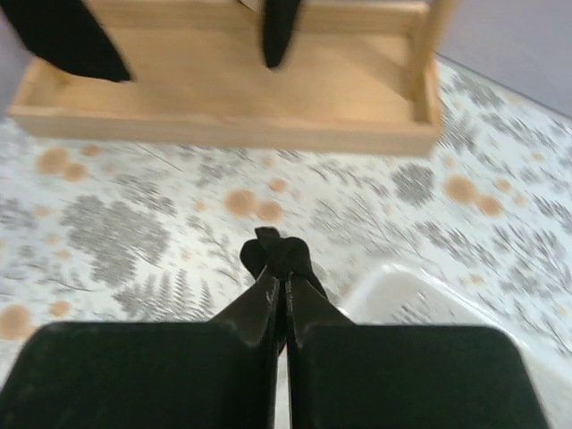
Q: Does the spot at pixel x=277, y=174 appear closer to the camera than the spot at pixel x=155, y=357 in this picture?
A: nope
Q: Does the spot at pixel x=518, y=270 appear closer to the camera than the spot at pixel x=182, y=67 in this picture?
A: yep
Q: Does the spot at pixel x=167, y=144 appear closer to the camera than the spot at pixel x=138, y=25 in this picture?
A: yep
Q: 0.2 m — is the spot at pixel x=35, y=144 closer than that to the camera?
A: nope
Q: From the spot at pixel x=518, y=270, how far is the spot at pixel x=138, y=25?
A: 0.67 m
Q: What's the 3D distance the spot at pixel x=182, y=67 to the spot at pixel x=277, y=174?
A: 0.24 m
